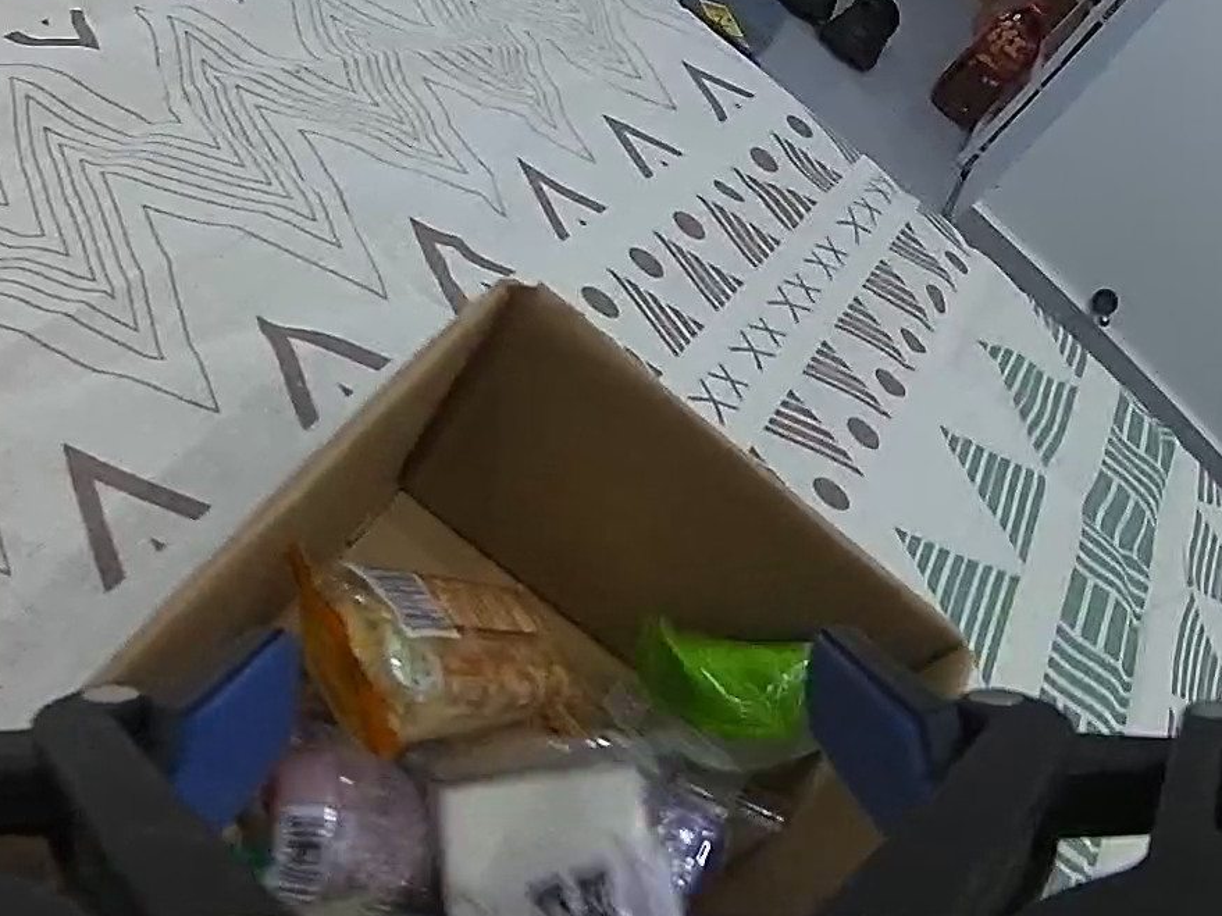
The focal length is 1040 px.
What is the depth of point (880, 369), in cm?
47.1
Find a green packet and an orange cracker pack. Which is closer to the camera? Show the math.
Green packet: at (730, 673), depth: about 25.9 cm
Orange cracker pack: at (437, 647), depth: about 21.7 cm
Comparison: 21.7 < 25.9
Answer: orange cracker pack
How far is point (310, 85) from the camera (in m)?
0.409
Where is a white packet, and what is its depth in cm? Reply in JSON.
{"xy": [549, 838], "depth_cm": 20.9}
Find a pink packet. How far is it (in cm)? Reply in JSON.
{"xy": [346, 812], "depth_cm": 20.4}
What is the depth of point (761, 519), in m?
0.250
